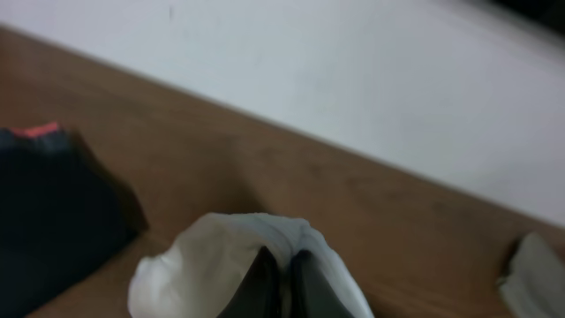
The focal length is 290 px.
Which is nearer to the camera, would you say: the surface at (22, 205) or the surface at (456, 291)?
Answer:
The surface at (22, 205) is in front.
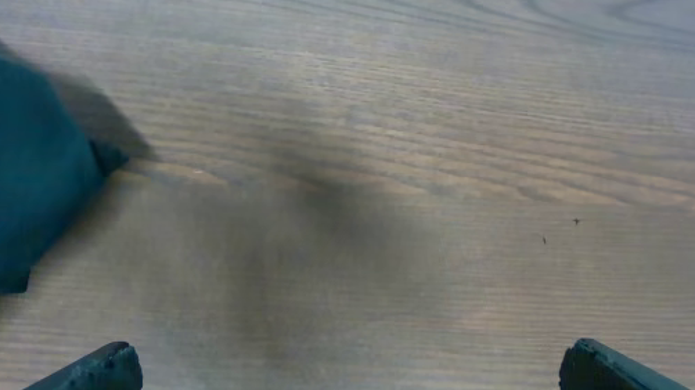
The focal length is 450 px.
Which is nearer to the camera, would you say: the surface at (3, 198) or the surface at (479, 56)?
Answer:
The surface at (3, 198) is in front.
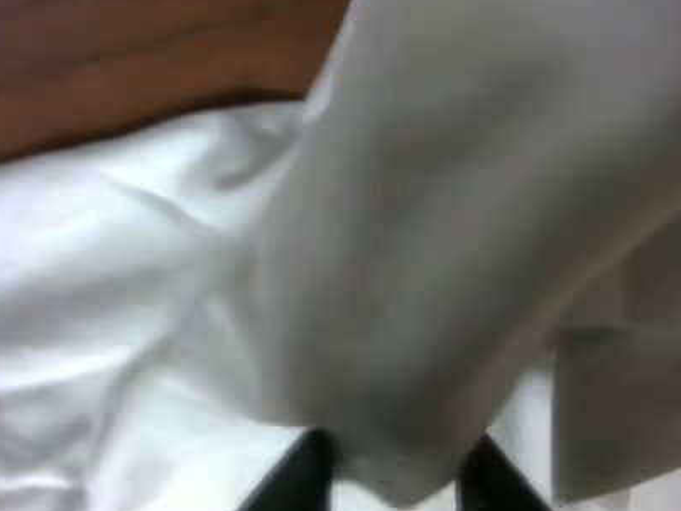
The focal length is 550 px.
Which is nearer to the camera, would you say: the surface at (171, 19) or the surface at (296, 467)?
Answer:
The surface at (296, 467) is in front.
